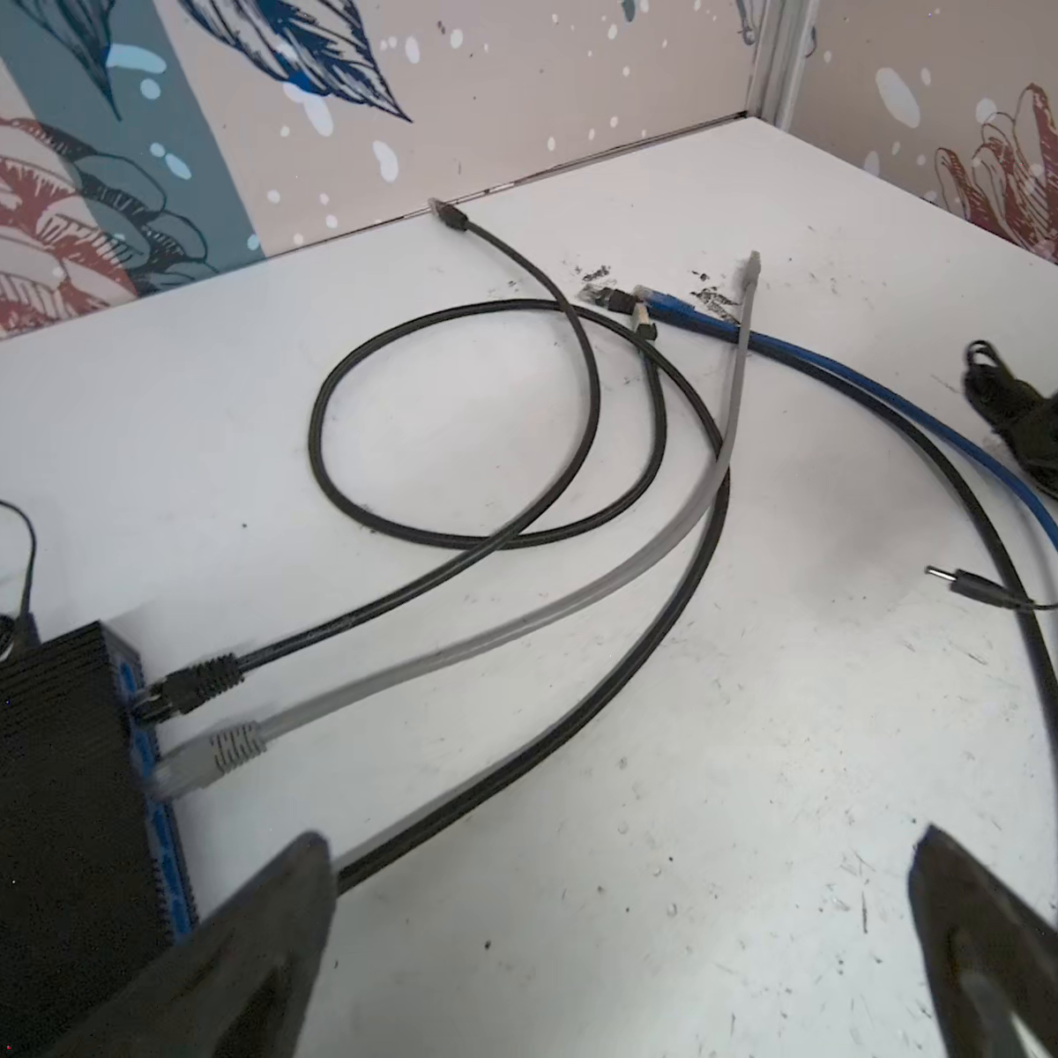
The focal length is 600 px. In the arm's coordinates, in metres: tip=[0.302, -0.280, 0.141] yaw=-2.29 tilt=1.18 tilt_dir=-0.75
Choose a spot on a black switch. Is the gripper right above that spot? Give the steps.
Black switch: at (3, 825)
Where the gripper would land: (586, 968)
Offset right in the picture ≈ -0.179 m
Offset up in the picture ≈ 0.031 m
Picture right, in the arm's axes = (cos(yaw), sin(yaw)) = (cos(-2.29), sin(-2.29)) = (-0.659, -0.752)
Picture up, in the arm's axes = (-sin(yaw), cos(yaw)) = (0.752, -0.659)
Move = offset right × picture right + offset up × picture up = -0.179 × (-0.659, -0.752) + 0.031 × (0.752, -0.659) = (0.141, 0.114) m
Target = tip + move = (0.302, -0.280) + (0.141, 0.114) = (0.443, -0.166) m
Length of the move = √(0.141² + 0.114²) = 0.181 m
Lined up (within 0.02 m)? 0.181 ≥ 0.02, so no
